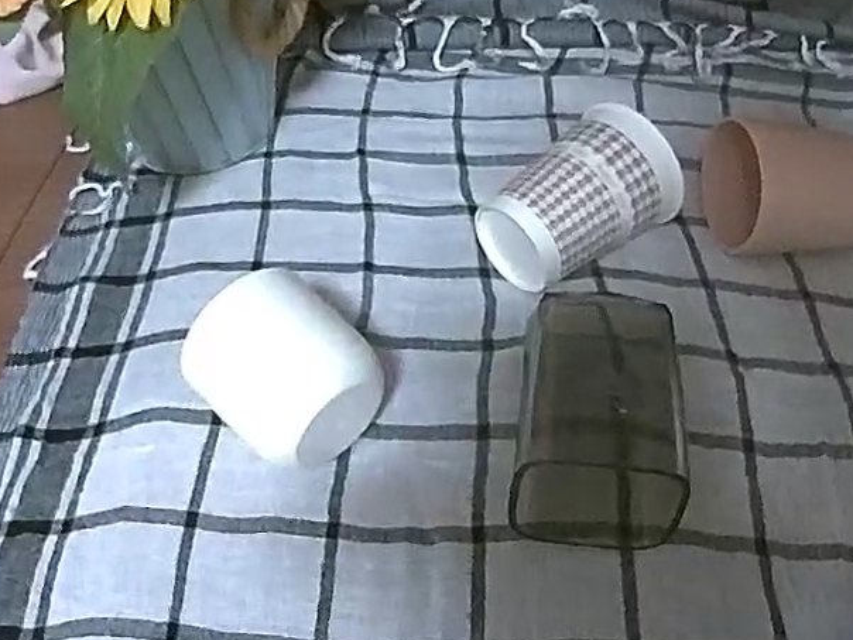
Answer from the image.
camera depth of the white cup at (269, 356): 34.0 cm
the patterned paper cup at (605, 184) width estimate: 5.8 cm
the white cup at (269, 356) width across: 8.2 cm
